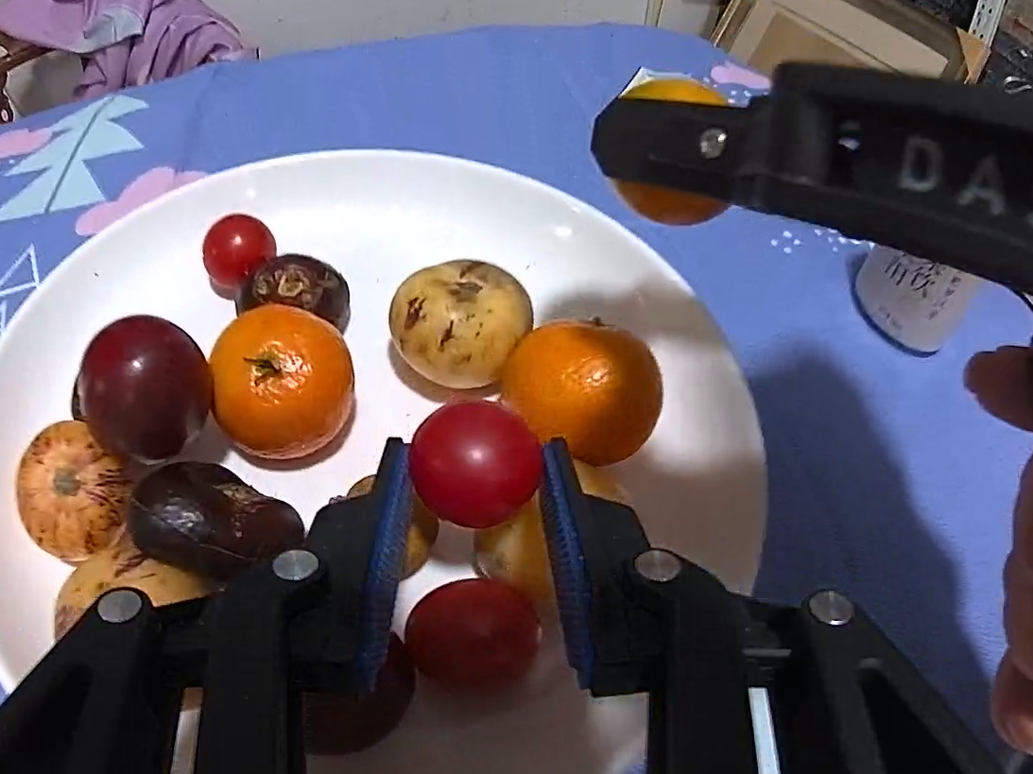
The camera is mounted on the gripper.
1. To bring the small red tomato at 473,456 over to the purple garment at 128,17, does the robot need to move it down or up in the image?
up
2. For grasp planning: is the width of the small red tomato at 473,456 less than 4.7 cm? Reply YES or NO.
YES
3. quick one: does the orange at 284,379 move right or left to get to the small red tomato at 473,456?
right
4. With the purple garment at 128,17 as the destination, does the small red tomato at 473,456 travel closer to the camera or farther from the camera?
farther
5. What depth direction, closer to the camera or farther from it, takes the orange at 284,379 to the purple garment at 128,17?
farther
